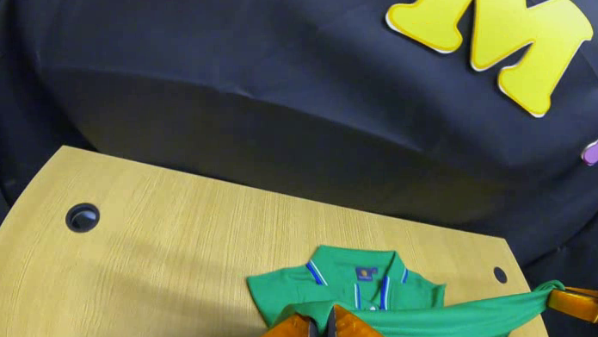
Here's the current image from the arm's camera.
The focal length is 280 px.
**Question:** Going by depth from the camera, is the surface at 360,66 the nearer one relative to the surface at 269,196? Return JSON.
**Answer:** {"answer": true}

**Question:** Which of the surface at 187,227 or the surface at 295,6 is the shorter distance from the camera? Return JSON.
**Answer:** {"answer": "surface at 295,6"}

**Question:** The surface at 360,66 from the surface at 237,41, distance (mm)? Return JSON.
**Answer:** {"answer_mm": 159}

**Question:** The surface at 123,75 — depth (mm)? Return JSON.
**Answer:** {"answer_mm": 310}

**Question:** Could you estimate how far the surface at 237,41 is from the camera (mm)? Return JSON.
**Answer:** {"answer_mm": 307}

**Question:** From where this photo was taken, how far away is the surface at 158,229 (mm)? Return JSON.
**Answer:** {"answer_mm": 339}

